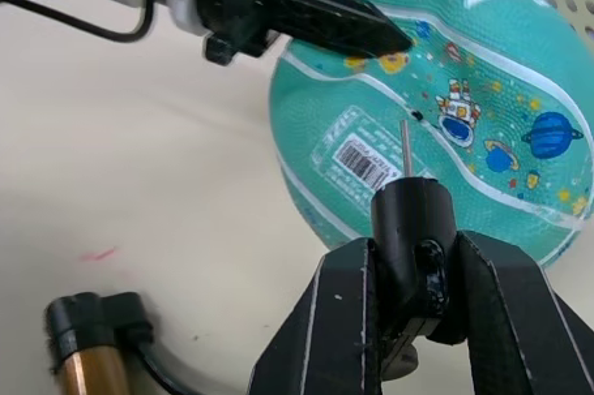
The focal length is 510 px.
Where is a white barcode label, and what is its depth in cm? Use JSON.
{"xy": [371, 168], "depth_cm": 23.3}
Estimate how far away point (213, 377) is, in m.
0.24
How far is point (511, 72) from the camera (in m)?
0.22
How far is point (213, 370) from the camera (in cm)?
24.8
